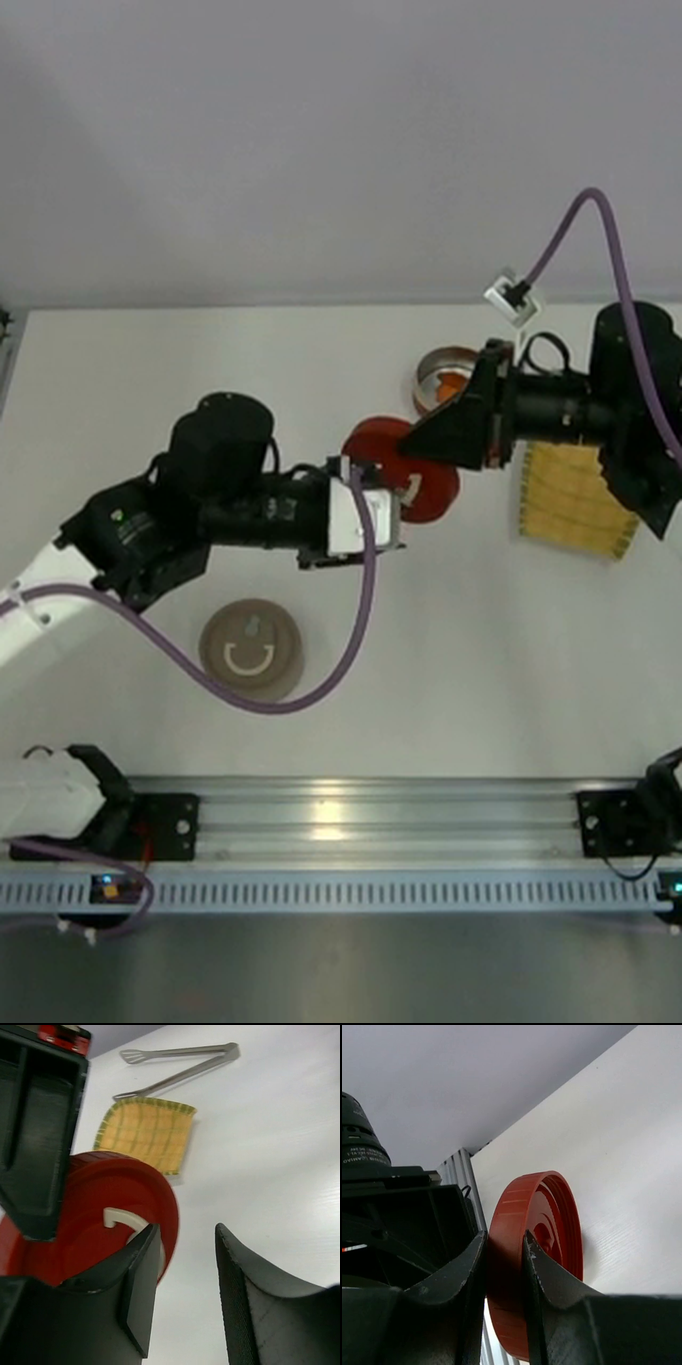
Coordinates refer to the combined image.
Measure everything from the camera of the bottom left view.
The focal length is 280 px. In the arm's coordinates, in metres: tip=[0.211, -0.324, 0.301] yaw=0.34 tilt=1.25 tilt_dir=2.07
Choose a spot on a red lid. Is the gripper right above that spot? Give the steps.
Red lid: pixel (95, 1209)
Where the gripper would land: (277, 1270)
Offset right in the image ≈ -0.044 m
Offset up in the image ≈ 0.013 m
Image right, in the arm's axes = (cos(yaw), sin(yaw)) = (cos(0.34), sin(0.34)) = (0.943, 0.333)
Image up, in the arm's axes = (-sin(yaw), cos(yaw)) = (-0.333, 0.943)
Move = offset right · image right + offset up · image up = -0.044 · (0.943, 0.333) + 0.013 · (-0.333, 0.943) = (-0.046, -0.002) m
New position = tip + move = (0.211, -0.324) + (-0.046, -0.002) = (0.165, -0.326) m
Distance to move = √((-0.046)² + (-0.002)²) = 0.046 m
Lined up (within 0.02 m)? 0.046 ≥ 0.02, so no
